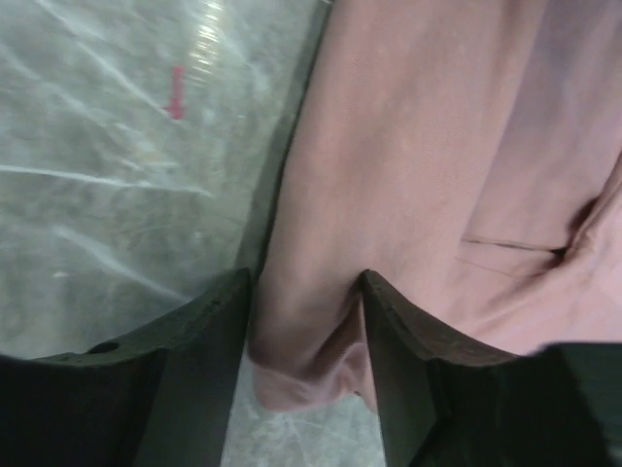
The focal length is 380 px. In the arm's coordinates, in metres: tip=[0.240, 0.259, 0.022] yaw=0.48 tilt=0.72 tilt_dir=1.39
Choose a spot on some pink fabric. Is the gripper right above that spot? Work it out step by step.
Pink fabric: at (454, 158)
Spot straight below the gripper: (305, 278)
Gap right in the picture ≈ 0.062 m
Gap up in the picture ≈ 0.044 m
Picture right, in the arm's axes = (cos(yaw), sin(yaw)) = (cos(0.48), sin(0.48)) = (0.887, 0.462)
Picture up, in the arm's axes = (-sin(yaw), cos(yaw)) = (-0.462, 0.887)
Move = gap right × picture right + gap up × picture up = 0.062 × (0.887, 0.462) + 0.044 × (-0.462, 0.887) = (0.035, 0.068) m
Goal = tip + move = (0.240, 0.259) + (0.035, 0.068) = (0.275, 0.327) m
Distance to move = √(0.035² + 0.068²) = 0.076 m
Lined up (within 0.02 m)? 0.076 ≥ 0.02, so no
